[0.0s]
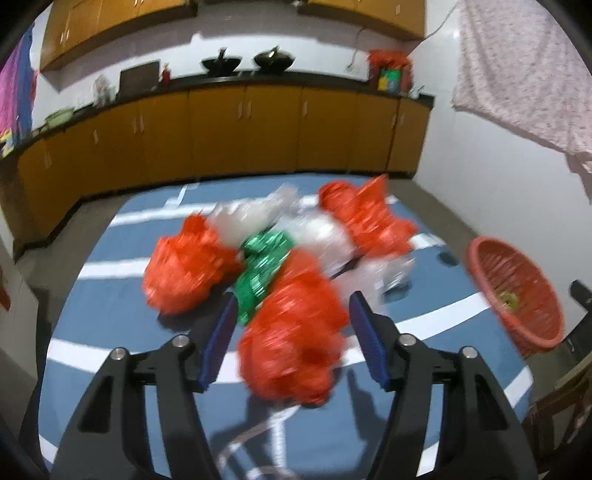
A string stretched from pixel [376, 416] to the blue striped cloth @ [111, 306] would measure 285 millimetres.
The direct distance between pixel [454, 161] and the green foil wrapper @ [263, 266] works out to 1849 millimetres.
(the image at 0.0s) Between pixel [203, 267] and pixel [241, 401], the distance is 118 millimetres.
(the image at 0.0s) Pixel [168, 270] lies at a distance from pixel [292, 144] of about 1528 millimetres.
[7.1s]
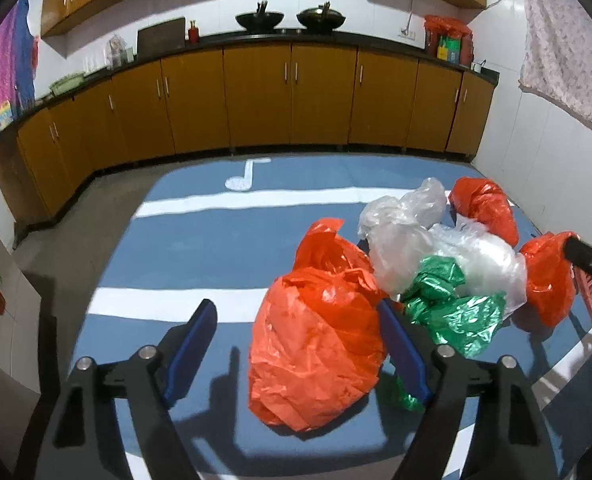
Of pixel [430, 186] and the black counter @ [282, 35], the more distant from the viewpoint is the black counter @ [282, 35].
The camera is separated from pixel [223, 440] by 99 millimetres.
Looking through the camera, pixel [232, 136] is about 1375 millimetres away.
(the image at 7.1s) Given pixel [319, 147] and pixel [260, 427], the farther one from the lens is pixel [319, 147].
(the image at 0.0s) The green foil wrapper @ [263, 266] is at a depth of 206 millimetres.
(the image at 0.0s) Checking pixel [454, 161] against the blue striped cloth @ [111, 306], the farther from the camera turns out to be pixel [454, 161].
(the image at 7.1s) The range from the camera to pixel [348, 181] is 297 millimetres.
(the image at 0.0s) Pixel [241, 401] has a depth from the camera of 138 millimetres.
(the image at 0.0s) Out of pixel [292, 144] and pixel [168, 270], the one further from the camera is pixel [292, 144].
